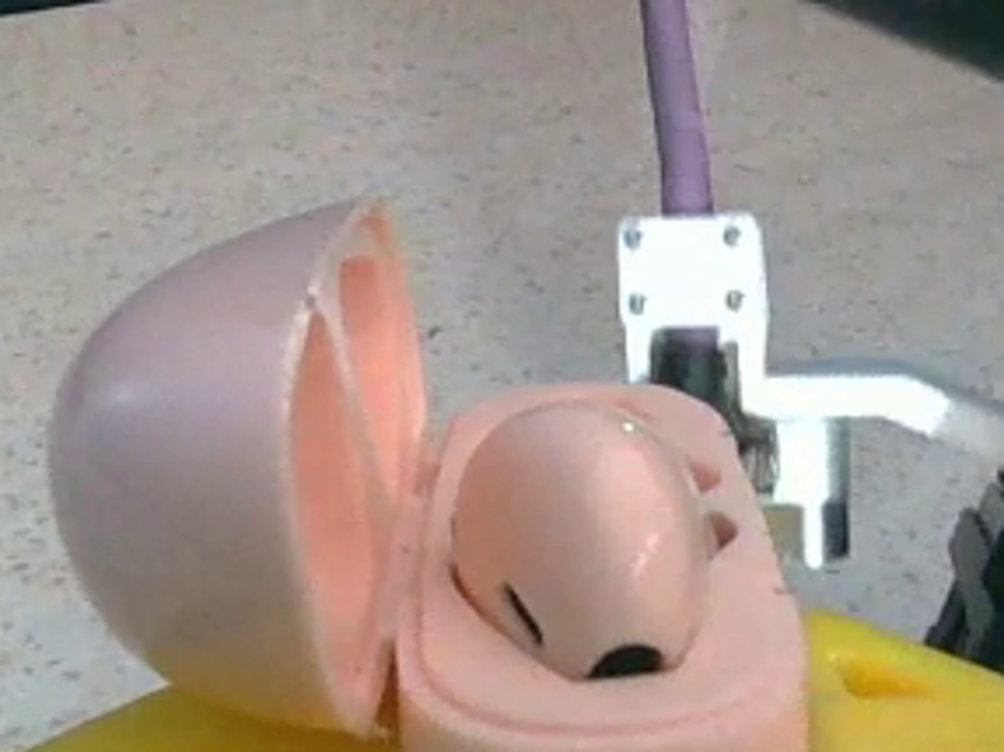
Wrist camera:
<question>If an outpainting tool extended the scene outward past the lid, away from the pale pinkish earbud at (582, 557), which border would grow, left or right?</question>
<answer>Left.</answer>
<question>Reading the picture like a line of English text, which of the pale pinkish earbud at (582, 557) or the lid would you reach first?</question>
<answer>The lid.</answer>
